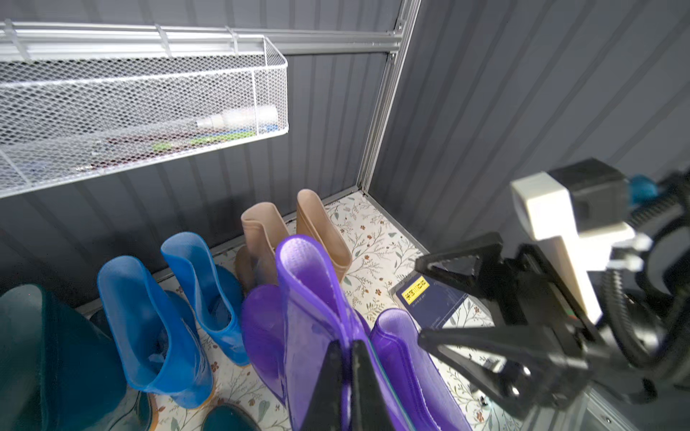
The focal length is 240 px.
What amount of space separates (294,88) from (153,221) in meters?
0.411

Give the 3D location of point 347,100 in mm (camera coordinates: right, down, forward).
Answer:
(7, -291, 658)

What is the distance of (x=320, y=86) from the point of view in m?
0.575

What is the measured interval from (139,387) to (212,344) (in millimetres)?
289

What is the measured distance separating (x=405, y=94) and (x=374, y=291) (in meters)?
0.519

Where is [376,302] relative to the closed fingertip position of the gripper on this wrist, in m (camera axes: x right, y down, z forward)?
(0.081, 0.163, 0.531)

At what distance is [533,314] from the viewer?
161 mm

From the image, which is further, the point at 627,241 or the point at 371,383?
the point at 627,241

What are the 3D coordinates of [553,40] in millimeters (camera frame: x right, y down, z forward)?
(362, -284, 419)

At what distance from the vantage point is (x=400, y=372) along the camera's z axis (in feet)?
1.010

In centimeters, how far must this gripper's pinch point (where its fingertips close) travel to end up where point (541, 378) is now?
12.0

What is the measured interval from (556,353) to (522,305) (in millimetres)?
45

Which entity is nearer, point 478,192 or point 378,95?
point 478,192

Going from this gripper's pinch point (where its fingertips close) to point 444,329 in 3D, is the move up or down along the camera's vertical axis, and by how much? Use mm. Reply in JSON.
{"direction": "down", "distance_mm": 23}

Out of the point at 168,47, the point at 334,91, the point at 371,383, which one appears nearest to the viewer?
the point at 371,383

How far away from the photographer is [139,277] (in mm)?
321

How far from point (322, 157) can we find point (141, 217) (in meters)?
0.461

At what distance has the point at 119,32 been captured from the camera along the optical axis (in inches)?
12.18

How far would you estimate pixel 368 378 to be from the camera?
0.238 ft

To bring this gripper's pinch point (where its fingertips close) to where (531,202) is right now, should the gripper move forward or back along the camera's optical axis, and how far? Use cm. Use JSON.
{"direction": "forward", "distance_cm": 4.1}

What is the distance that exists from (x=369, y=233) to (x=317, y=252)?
675 mm

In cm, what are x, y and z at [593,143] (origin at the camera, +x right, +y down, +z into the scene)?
(44.0, -11.8, 42.6)

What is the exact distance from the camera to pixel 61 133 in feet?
0.852

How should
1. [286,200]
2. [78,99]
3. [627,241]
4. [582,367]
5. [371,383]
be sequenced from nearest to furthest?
[371,383] → [582,367] → [627,241] → [78,99] → [286,200]

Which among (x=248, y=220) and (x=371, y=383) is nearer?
(x=371, y=383)

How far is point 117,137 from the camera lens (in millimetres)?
295

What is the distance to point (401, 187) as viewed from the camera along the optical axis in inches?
32.08
